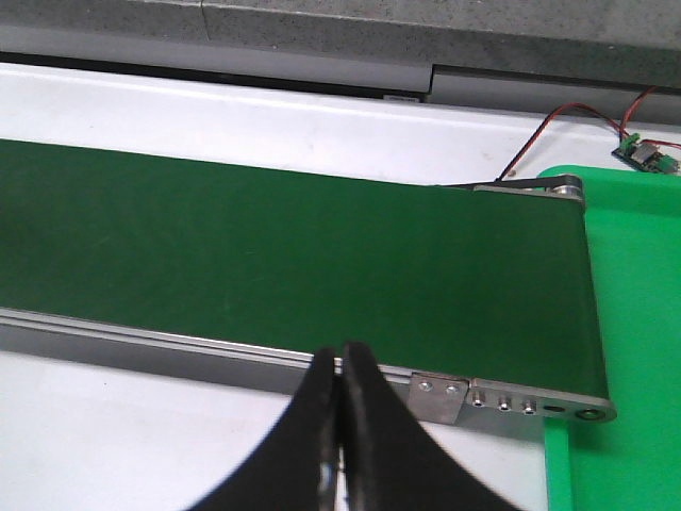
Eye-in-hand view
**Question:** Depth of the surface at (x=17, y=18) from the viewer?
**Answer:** 21.5 inches

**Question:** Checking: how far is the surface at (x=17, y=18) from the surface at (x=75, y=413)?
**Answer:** 16.7 inches

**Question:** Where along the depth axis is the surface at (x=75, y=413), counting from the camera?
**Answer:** 14.2 inches

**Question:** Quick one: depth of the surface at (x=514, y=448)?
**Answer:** 13.5 inches

